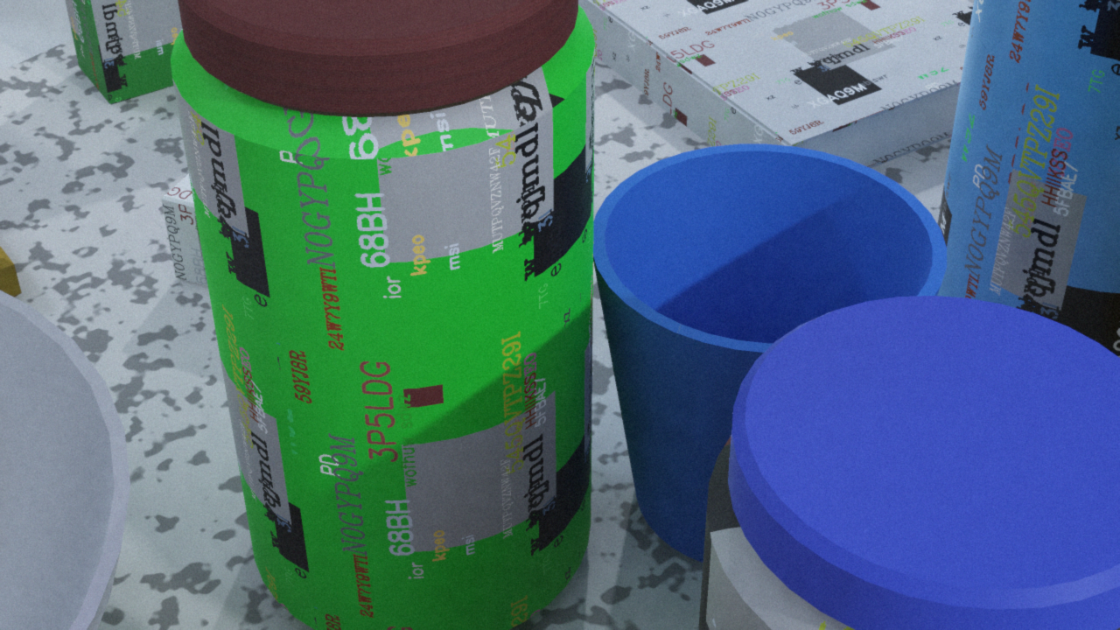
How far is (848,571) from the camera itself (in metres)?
0.248

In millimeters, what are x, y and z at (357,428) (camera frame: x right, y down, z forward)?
(-39, 22, 324)

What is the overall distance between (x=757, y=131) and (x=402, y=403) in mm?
218

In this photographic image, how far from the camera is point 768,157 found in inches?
15.41

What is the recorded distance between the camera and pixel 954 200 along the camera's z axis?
434 mm

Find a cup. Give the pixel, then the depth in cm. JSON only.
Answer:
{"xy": [738, 280], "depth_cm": 40.8}

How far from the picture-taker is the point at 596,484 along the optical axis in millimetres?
412

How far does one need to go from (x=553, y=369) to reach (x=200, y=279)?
0.564ft

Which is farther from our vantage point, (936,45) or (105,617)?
(936,45)

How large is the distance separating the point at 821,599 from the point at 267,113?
4.85 inches

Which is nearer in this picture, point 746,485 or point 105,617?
point 746,485

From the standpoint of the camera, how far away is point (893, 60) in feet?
1.743

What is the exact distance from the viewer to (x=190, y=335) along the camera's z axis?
0.458 meters

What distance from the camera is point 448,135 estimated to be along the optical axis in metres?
0.287

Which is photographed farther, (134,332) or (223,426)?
(134,332)

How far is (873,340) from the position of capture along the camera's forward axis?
28.7 cm

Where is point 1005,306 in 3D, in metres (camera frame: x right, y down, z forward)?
(0.077, -0.001, 0.294)
